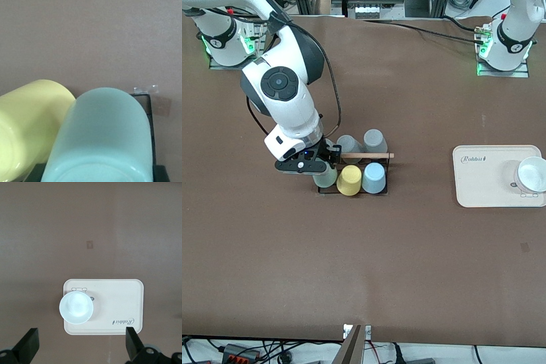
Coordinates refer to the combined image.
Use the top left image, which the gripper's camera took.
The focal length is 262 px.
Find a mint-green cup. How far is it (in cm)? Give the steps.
Pixel: (98, 178)
Edges: (46, 165), (152, 165)
Span in pixels = 152 − 46 = 106 px
Real span ≈ 5.2 cm
Distance = focal length × real span ÷ span in pixels = 262 × 5.2 ÷ 106 = 12.9 cm
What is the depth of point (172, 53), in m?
0.32
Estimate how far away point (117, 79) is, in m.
0.33
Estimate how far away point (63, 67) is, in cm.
33.6
